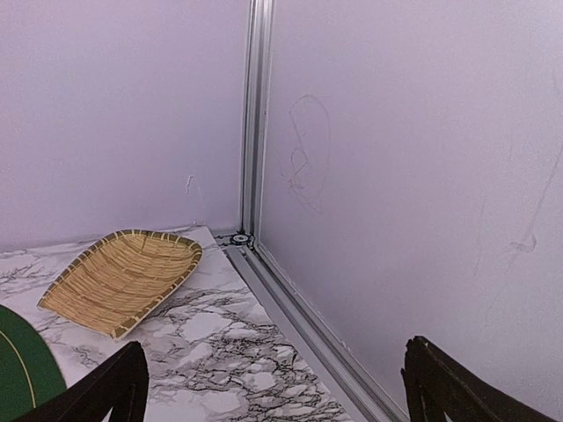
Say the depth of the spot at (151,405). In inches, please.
8.2 in

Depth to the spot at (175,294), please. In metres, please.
0.360 m

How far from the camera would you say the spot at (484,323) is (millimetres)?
182 mm

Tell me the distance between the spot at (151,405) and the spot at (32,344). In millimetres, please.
161 mm

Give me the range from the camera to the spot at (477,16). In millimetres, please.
154 mm

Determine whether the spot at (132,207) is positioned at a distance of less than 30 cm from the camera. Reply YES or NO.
NO

